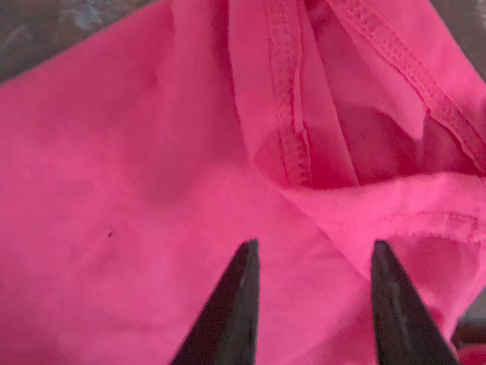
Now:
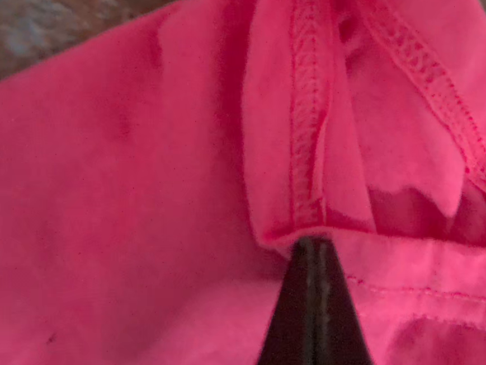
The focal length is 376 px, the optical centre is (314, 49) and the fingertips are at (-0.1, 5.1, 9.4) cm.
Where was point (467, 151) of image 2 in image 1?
[424, 92]
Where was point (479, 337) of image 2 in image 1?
[444, 243]
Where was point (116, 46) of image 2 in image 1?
[144, 20]
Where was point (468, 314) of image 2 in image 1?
[433, 227]
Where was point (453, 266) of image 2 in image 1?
[418, 193]
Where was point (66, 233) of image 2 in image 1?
[116, 156]
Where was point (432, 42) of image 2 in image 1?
out of view
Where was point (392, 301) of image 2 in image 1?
[369, 230]
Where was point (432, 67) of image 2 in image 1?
[372, 18]
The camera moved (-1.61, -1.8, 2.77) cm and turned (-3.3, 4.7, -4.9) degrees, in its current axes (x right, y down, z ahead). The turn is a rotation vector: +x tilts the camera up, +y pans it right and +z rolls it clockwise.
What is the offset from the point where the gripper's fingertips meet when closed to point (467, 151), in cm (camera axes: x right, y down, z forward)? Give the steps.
Match in image 1: (424, 92)
Lens distortion: small
Without the rotation = (424, 92) rotated by (3.3, -4.7, 4.9) degrees = (388, 77)
Parallax in x = 388 - 467 = -79 px
Pixels from centre = 388 - 314 = 74 px
Depth = (focal length * move right - pixels from centre * move ahead) / parallax = (376 * (-1.61) - 74 * 2.77) / (-79) = (-605.36 - 204.98) / (-79) = -810.34 / (-79) = 10.3 cm
Right of the camera: about 4.2 cm
Down from the camera: about 2.6 cm
Offset = (right, down, depth) - fingertips = (4.2, 2.6, 10.3) - (-0.1, 5.1, 9.4) = (4.3, -2.5, 0.9) cm
Between the fingers? no
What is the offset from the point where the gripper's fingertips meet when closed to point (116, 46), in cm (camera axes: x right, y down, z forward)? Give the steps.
Match in image 1: (144, 20)
Lens distortion: small
Without the rotation = (144, 20) rotated by (3.3, -4.7, 4.9) degrees = (108, -20)
Parallax in y = -20 - 46 = -66 px
Pixels from centre = -20 - 49 = -69 px
Depth = (focal length * move down - pixels from centre * move ahead) / parallax = (376 * (-1.8) - (-69) * 2.77) / (-66) = (-676.8 - (-191.13)) / (-66) = -485.67 / (-66) = 7.4 cm
Right of the camera = (x - centre x) * depth / focal length = (116 - 314) * 7.4 / 376 = -3.9 cm
Down from the camera = (y - centre y) * depth / focal length = (46 - 49) * 7.4 / 376 = -0.1 cm
Offset = (right, down, depth) - fingertips = (-3.9, -0.1, 7.4) - (-0.1, 5.1, 9.4) = (-3.8, -5.2, -2.0) cm
Between the fingers? no
